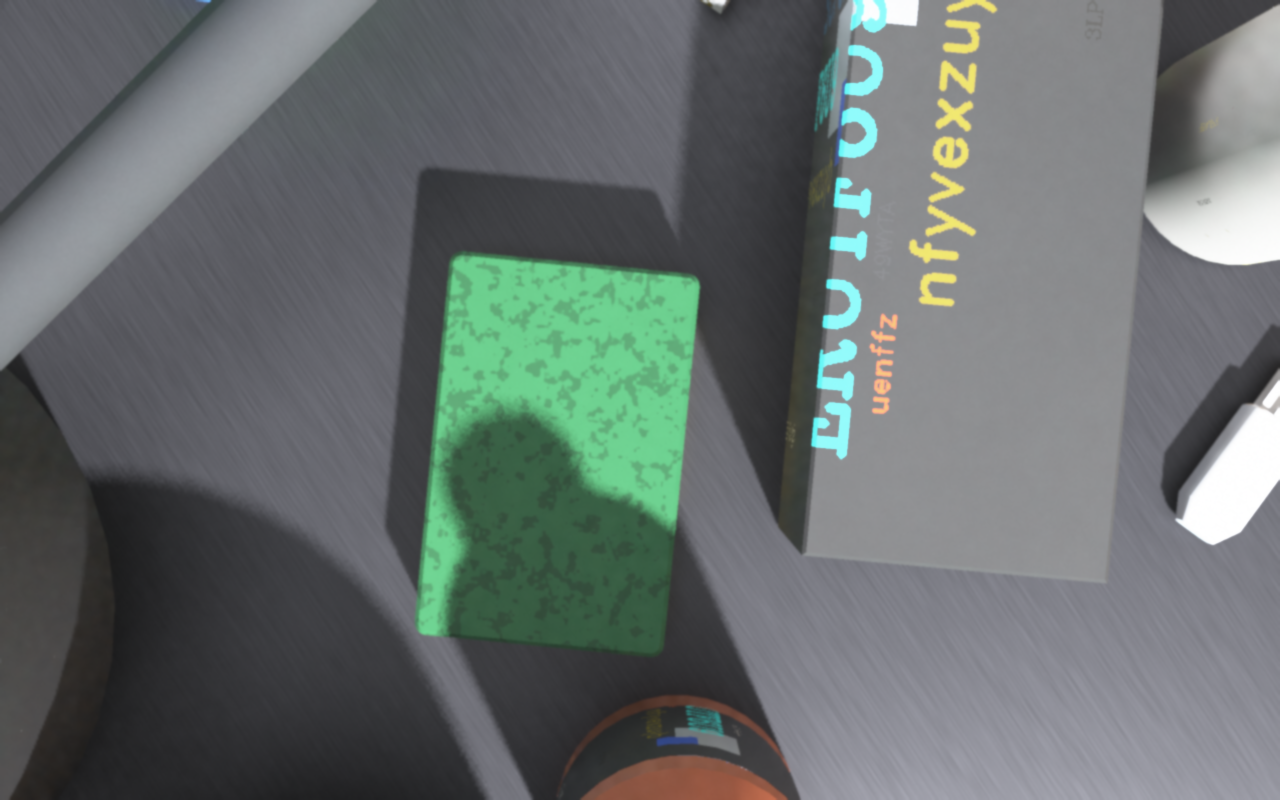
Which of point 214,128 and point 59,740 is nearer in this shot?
point 214,128

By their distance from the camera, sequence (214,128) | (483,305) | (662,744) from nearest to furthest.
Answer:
(214,128) → (662,744) → (483,305)

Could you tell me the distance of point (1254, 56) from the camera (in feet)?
1.26

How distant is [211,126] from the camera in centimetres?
37.7

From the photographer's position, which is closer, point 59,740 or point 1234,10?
point 59,740

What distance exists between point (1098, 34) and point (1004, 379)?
2.91 inches

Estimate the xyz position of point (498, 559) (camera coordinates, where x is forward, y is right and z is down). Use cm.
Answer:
(46.0, -3.3, 3.7)

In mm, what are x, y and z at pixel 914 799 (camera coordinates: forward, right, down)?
(487, 67, 98)

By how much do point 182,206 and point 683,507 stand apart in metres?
0.14

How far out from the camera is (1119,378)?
0.41m

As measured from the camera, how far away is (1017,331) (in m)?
0.41

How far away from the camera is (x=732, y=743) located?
43.6 centimetres

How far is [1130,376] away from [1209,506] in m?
0.04

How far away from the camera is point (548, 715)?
19.14 inches

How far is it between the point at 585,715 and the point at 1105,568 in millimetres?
139

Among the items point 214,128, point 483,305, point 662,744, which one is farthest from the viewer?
point 483,305

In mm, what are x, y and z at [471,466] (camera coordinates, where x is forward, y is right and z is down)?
(459, -39, 15)

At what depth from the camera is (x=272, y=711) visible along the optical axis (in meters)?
0.49

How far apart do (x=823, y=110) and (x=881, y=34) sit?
5.3 centimetres

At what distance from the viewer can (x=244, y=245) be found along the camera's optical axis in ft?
1.59

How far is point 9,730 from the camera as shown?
400 millimetres

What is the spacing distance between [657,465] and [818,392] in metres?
0.06

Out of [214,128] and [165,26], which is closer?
[214,128]
